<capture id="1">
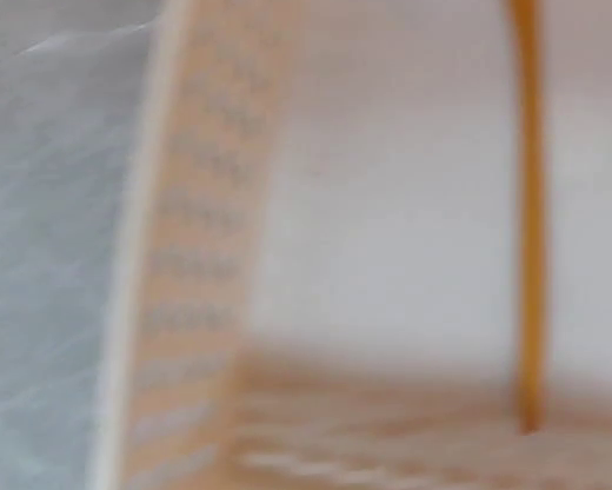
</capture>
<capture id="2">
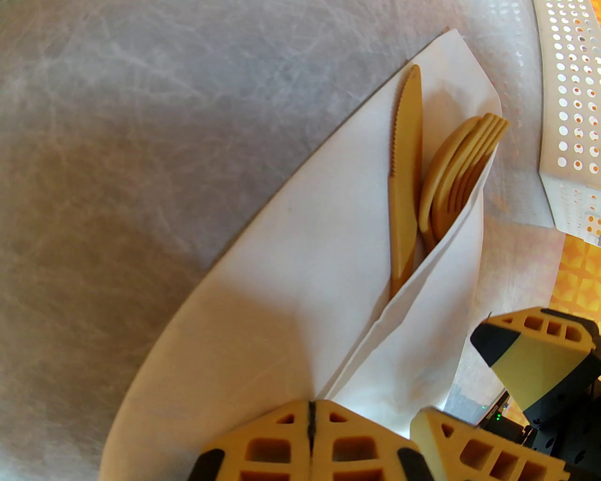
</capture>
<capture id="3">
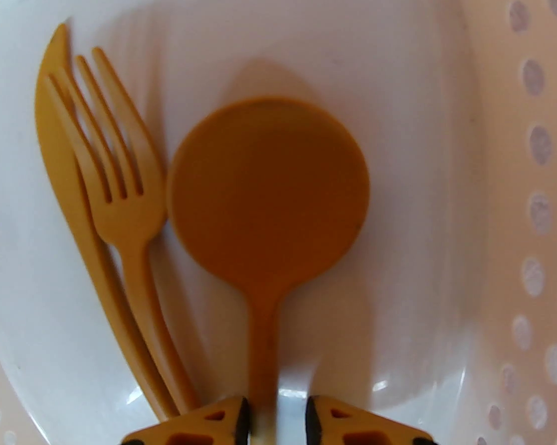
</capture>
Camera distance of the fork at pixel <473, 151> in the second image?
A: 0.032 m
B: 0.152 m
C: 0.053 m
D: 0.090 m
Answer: D: 0.090 m
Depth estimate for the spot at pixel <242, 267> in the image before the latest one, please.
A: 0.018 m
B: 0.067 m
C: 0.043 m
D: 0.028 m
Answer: B: 0.067 m
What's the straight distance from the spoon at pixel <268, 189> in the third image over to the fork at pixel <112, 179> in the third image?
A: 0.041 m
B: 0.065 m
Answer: A: 0.041 m
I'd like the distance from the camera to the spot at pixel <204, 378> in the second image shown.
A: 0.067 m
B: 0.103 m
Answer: A: 0.067 m
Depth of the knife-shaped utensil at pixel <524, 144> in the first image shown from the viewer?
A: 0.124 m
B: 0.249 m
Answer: B: 0.249 m
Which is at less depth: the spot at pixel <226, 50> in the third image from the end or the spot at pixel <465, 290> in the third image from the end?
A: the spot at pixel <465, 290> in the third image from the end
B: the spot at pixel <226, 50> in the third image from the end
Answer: B: the spot at pixel <226, 50> in the third image from the end
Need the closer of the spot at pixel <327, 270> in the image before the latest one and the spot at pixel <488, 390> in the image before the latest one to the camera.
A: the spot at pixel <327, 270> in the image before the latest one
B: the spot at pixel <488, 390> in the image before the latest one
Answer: A: the spot at pixel <327, 270> in the image before the latest one
